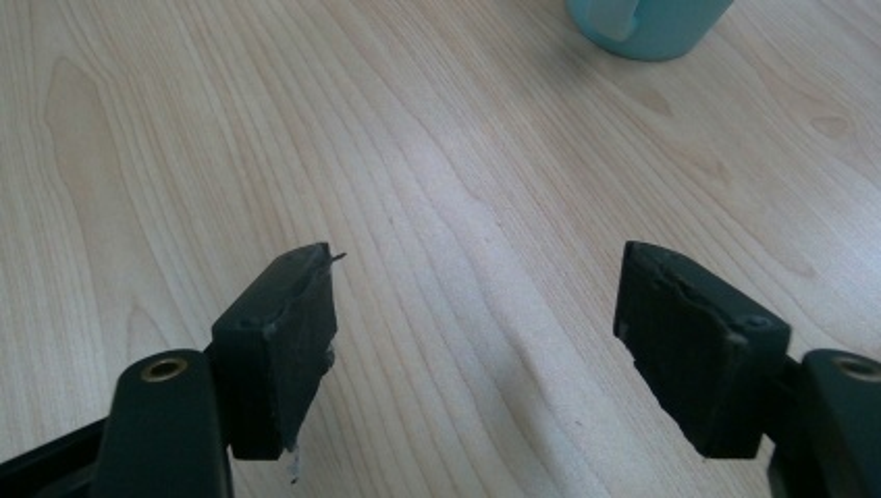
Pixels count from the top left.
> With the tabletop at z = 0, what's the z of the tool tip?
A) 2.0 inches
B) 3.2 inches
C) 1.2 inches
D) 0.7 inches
A)
